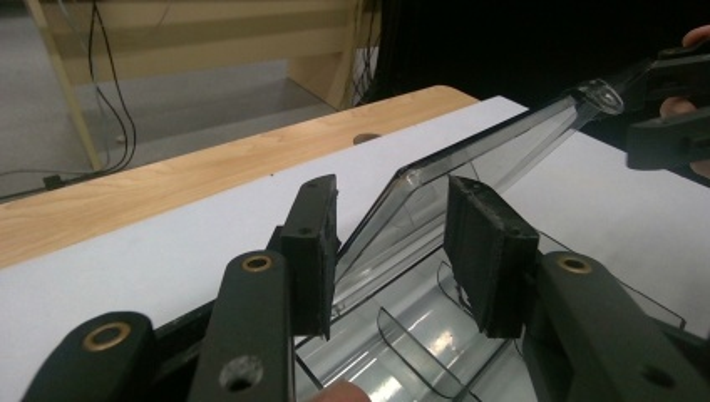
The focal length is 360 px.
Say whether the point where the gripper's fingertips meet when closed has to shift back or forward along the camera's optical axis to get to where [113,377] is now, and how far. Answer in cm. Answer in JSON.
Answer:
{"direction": "back", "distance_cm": 6.4}

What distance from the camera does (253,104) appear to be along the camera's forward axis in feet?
6.292

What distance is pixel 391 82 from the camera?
148.7cm

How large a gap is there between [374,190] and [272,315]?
0.923 feet

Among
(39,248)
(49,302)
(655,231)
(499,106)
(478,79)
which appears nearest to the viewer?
(49,302)

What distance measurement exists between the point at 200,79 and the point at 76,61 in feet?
3.259

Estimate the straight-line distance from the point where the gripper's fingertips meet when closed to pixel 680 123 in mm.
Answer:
150

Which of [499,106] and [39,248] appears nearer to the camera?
[39,248]

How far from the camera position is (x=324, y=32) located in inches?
62.56

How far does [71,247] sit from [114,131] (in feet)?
5.271

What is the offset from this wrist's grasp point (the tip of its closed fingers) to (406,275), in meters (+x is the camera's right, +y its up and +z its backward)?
(0.027, -0.051, -0.149)

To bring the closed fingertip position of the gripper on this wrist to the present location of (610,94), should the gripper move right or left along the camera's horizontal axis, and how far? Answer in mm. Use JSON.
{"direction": "right", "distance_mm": 126}

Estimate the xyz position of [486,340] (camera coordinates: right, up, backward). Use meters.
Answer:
(0.082, -0.087, -0.226)

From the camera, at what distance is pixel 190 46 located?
4.217ft

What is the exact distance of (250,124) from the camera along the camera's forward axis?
1766 mm

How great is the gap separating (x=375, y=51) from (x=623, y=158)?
5.036 ft

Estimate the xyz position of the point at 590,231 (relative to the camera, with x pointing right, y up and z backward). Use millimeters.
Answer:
(212, -28, -325)

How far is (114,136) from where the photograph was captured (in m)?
1.539

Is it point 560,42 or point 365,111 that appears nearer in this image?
point 365,111

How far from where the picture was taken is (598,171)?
409mm

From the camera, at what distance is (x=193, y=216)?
28.0 cm

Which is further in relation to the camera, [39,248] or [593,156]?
[593,156]

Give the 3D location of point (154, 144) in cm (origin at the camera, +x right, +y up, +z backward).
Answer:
(-85.6, 24.1, -154.7)

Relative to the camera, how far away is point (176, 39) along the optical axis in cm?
125.0

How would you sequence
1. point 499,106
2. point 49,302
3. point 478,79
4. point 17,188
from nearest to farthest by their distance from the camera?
1. point 49,302
2. point 499,106
3. point 478,79
4. point 17,188

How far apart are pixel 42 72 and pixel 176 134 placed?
0.981m

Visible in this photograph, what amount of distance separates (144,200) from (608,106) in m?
0.348
